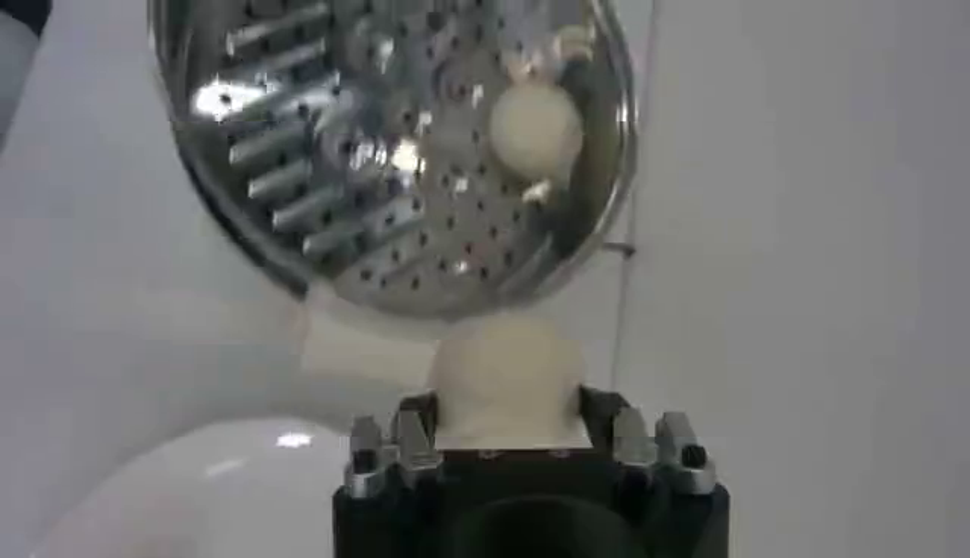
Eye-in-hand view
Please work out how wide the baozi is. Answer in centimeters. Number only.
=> 6.9
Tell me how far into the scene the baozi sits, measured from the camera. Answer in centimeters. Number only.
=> 35.5
